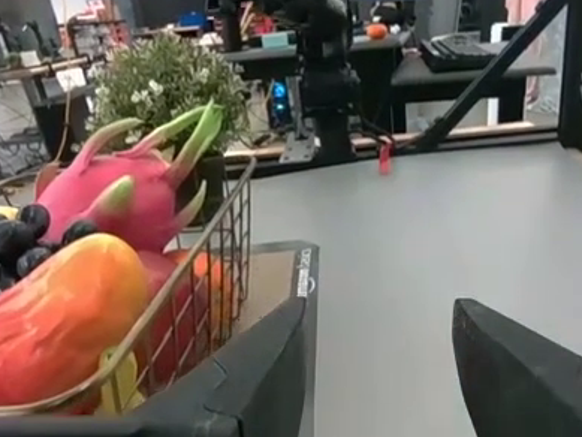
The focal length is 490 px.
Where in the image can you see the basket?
(229, 252)

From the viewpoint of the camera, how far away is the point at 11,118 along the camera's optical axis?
3759 millimetres

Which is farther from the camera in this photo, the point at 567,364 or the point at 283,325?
the point at 283,325

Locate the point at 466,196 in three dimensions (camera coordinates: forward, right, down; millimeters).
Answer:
(436, 162, -20)

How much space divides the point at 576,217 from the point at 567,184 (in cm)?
6.3

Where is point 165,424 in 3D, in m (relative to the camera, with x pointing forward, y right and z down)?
(0.038, -0.010, 0.016)

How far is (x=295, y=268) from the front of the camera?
1.245 feet

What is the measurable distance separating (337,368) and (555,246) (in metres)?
0.193

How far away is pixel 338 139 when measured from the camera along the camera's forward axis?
58.6cm

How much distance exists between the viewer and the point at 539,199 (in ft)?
1.334

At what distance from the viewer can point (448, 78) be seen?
71.0cm

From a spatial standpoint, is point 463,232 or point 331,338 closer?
point 331,338

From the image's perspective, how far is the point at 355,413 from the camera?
0.816 feet

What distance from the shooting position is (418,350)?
0.278 meters

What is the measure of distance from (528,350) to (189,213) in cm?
25.4

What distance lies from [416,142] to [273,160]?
174 millimetres

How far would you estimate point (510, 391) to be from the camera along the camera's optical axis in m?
0.074

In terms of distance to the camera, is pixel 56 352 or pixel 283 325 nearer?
pixel 283 325
